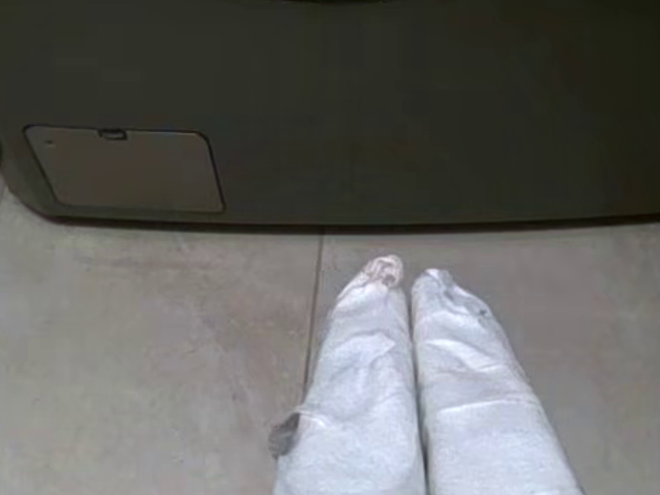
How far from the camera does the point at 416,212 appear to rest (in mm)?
846

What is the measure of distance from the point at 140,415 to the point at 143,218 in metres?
0.195

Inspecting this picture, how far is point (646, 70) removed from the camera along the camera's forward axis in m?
0.701

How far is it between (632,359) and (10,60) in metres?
0.569

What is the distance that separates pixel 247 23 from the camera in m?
0.663

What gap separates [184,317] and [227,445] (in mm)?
137

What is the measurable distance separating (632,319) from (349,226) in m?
0.273

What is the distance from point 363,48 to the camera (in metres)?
0.681

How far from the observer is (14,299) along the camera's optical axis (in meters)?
0.856

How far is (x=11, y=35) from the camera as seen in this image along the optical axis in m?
0.691

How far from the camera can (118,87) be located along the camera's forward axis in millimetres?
726

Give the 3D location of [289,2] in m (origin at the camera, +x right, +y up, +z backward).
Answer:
(-0.027, 0.166, -0.645)

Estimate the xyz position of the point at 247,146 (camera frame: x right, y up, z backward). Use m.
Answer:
(-0.068, 0.082, -0.773)

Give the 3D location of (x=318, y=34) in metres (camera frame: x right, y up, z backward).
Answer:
(-0.008, 0.149, -0.669)

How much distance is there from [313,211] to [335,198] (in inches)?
1.12

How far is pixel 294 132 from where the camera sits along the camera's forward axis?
758mm

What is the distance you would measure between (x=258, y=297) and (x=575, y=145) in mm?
309

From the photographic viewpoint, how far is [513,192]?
82.2 centimetres
